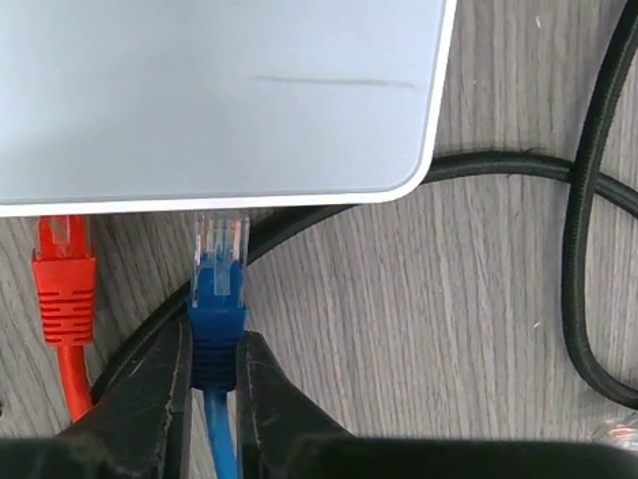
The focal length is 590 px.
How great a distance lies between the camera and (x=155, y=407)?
0.282ft

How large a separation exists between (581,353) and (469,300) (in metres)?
0.045

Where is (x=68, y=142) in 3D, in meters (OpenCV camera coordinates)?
(-0.047, -0.018, 0.106)

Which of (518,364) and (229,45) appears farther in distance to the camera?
(518,364)

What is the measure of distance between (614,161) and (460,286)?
58 millimetres

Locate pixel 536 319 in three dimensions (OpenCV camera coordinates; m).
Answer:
(0.069, 0.026, 0.200)

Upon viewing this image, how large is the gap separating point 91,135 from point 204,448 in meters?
0.102

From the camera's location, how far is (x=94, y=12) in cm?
10.2

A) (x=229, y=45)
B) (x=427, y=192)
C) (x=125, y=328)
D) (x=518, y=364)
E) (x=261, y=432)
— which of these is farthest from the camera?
(x=518, y=364)

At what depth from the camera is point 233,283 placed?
127 mm

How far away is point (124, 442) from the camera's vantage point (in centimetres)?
7.1

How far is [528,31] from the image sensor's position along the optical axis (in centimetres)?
16.3

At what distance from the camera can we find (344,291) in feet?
0.551

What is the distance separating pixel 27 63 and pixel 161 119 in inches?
1.01

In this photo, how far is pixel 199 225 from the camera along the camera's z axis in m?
0.127

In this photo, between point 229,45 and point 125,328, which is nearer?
point 229,45

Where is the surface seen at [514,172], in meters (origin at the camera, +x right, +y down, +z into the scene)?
(0.053, -0.018, 0.174)

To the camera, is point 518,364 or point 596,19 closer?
point 596,19

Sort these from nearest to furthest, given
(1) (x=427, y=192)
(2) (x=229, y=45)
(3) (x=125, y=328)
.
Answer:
1. (2) (x=229, y=45)
2. (3) (x=125, y=328)
3. (1) (x=427, y=192)

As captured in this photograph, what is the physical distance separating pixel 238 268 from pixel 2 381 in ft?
0.226

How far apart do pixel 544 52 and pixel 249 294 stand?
10.1 cm

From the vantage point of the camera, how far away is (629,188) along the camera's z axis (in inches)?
7.60

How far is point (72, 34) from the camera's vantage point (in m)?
0.101
